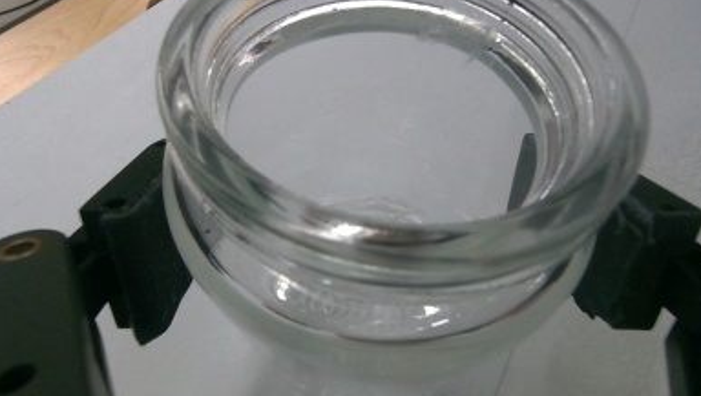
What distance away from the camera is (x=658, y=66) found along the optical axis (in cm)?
26.4

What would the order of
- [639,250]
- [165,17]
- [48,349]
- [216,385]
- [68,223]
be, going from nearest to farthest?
[48,349]
[639,250]
[216,385]
[68,223]
[165,17]

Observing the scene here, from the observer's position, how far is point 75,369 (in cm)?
4.8

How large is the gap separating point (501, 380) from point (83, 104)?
0.262m

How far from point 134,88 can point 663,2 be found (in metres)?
0.384

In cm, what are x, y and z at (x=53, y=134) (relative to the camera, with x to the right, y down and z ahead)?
(-16.7, -3.6, 21.7)

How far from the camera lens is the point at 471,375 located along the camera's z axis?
0.518ft

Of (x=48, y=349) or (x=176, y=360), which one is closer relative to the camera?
(x=48, y=349)

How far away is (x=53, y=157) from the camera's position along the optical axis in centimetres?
20.7

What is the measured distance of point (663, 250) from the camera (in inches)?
2.84

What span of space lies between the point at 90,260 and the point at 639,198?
10.3 cm

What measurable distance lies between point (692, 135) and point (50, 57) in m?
0.428

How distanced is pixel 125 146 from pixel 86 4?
20.0 cm

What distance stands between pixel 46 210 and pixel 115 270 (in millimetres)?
158

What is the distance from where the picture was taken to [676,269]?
0.071 m

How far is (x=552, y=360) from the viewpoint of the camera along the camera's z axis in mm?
162

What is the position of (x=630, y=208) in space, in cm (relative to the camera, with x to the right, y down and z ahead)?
(5.3, 0.2, 7.5)

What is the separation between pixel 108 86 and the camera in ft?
0.780

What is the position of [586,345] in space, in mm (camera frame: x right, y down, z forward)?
(98, 61, 166)

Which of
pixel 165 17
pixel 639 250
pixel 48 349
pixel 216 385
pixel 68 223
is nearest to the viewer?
pixel 48 349

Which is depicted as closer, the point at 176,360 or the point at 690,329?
the point at 690,329

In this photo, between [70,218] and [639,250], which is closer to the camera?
[639,250]

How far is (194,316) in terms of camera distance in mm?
166
